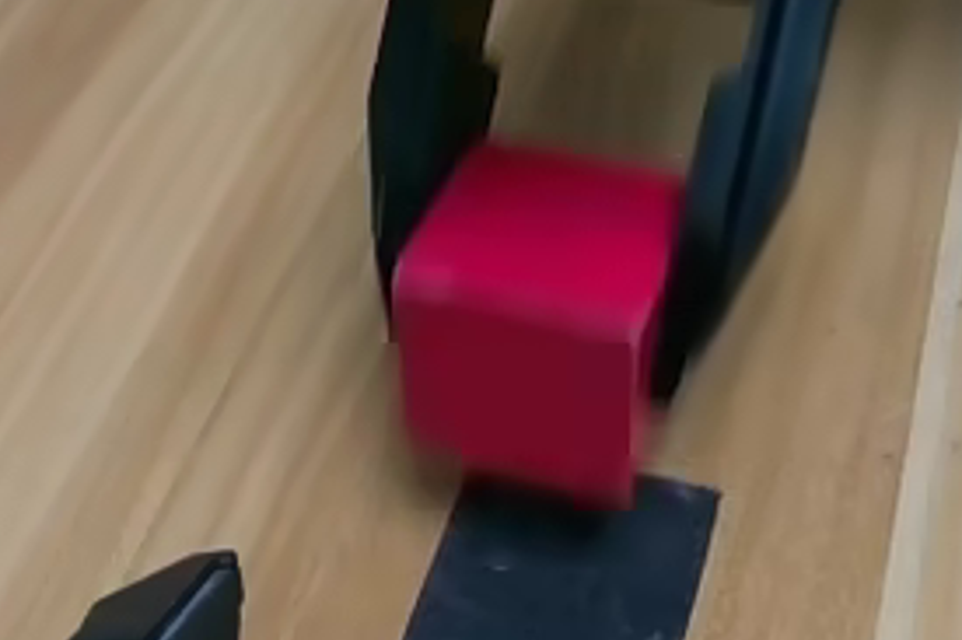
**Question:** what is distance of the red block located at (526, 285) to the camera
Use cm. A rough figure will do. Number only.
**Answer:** 22

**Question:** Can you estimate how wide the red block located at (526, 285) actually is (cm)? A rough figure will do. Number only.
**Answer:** 4

